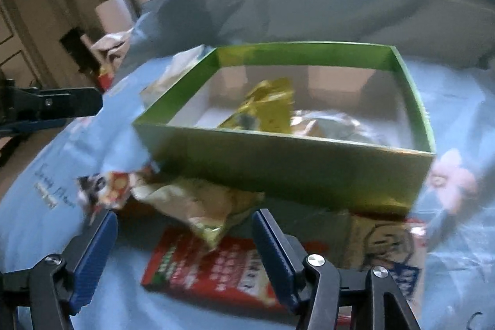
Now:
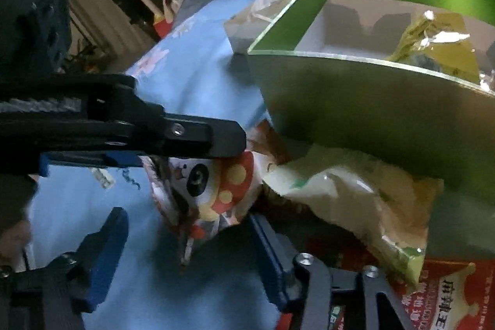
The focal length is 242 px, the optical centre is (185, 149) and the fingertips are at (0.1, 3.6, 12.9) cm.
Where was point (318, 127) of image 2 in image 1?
[186, 167]
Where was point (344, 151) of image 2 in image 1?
[193, 179]
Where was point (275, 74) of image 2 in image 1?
[152, 137]
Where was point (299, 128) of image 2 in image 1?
[175, 168]
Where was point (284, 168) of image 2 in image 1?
[147, 186]
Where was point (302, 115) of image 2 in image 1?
[175, 160]
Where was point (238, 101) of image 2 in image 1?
[140, 151]
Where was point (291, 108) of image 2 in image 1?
[167, 156]
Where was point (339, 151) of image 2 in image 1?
[192, 180]
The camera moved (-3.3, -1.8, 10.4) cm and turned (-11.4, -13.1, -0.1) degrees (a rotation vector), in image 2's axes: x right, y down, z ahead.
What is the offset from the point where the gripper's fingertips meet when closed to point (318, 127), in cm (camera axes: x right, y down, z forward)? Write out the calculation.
Same point in image 1: (186, 167)
Lens distortion: too large to triangulate
Depth ≈ 12.8 cm
Right of the camera ≈ 7.9 cm
Down from the camera ≈ -1.3 cm
Offset = (right, down, depth) − fingertips = (7.9, -1.3, 12.8) − (0.1, 3.6, 12.9) = (7.8, -4.9, -0.1) cm
Between the fingers? no
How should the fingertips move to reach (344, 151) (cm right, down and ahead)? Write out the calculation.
Same point in image 1: (193, 179)
Lens distortion: too large to triangulate
Depth ≈ 12.0 cm
Right of the camera ≈ 9.4 cm
Down from the camera ≈ 0.1 cm
Offset = (right, down, depth) − fingertips = (9.4, 0.1, 12.0) − (0.1, 3.6, 12.9) = (9.3, -3.5, -0.9) cm
Between the fingers? no
